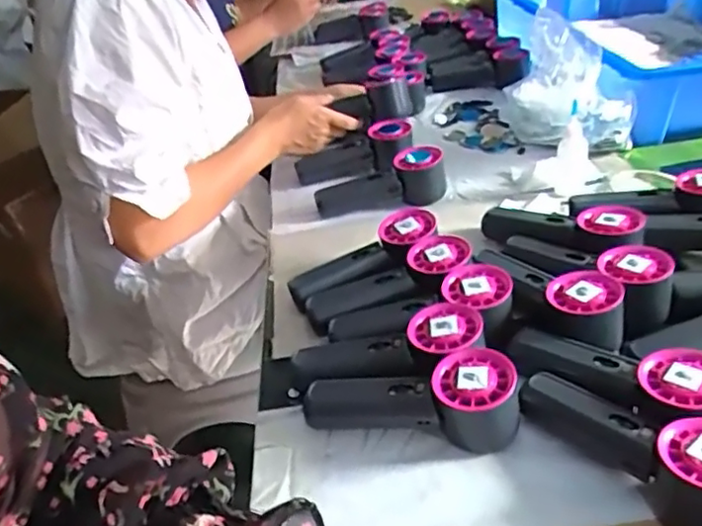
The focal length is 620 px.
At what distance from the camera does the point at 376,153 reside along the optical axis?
2.681 feet

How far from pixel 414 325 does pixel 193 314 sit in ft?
1.329

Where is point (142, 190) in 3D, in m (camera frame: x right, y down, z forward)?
(-0.220, -0.077, 0.659)

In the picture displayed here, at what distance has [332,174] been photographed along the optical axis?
0.838 m

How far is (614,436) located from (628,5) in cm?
118.9

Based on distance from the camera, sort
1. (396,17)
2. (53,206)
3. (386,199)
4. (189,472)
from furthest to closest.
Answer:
(53,206) → (396,17) → (386,199) → (189,472)

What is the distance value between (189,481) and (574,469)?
262mm

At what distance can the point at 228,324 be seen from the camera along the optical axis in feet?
2.783

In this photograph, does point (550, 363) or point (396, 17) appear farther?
point (396, 17)

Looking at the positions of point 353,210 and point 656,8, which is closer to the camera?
point 353,210

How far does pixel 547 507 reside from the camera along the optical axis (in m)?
0.404

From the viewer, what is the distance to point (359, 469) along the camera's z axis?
456mm

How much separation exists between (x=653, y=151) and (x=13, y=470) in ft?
2.640

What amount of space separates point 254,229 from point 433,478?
0.526 meters

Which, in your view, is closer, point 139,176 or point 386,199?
point 139,176

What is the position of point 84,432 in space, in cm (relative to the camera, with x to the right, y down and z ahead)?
(-14.3, 9.1, 33.4)

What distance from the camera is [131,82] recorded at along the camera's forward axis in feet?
2.062

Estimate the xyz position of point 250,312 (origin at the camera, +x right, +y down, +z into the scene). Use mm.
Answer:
(-138, 69, 861)

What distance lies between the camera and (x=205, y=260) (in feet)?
2.708

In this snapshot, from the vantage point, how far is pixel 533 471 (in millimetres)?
425

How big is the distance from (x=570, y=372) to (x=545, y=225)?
0.615 feet

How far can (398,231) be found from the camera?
611 mm

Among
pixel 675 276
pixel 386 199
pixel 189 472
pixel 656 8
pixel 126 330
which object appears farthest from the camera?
pixel 656 8
